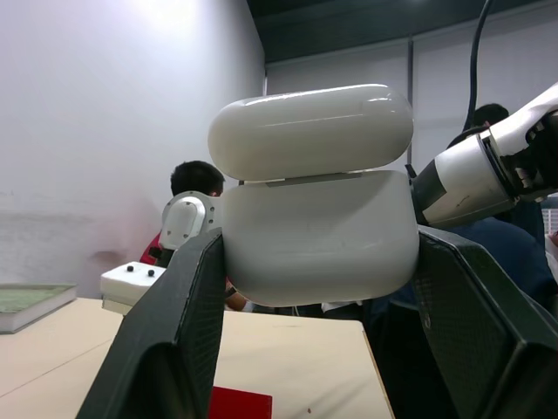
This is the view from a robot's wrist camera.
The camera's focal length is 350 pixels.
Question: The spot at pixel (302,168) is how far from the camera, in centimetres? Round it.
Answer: 9 centimetres

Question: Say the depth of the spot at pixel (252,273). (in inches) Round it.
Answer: 3 inches

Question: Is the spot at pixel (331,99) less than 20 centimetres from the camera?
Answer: Yep

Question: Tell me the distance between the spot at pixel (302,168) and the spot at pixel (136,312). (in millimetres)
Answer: 50 millimetres

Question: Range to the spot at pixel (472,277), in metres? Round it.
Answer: 0.07 metres

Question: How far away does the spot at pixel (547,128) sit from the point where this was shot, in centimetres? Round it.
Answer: 23 centimetres

